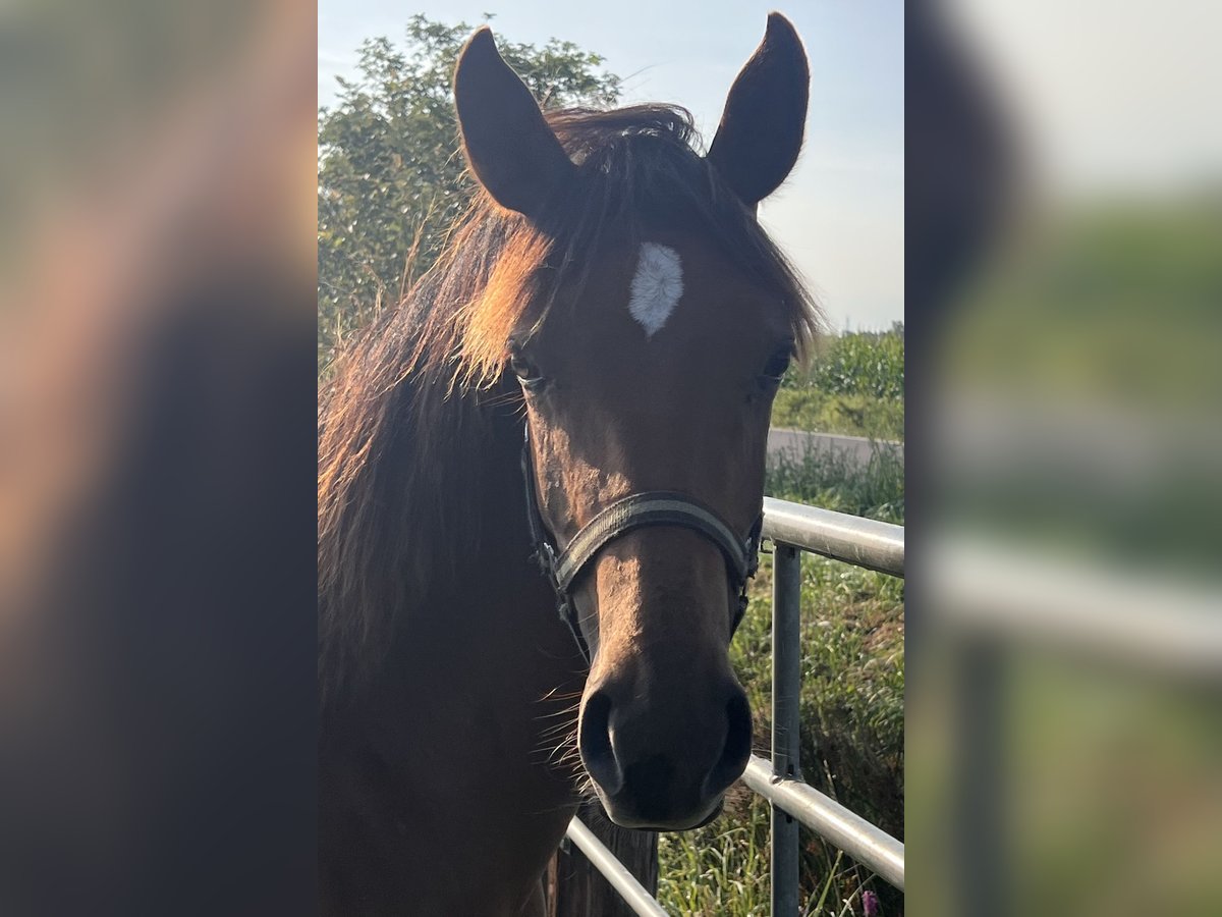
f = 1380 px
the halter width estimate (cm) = 18.0
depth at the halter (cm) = 107.5
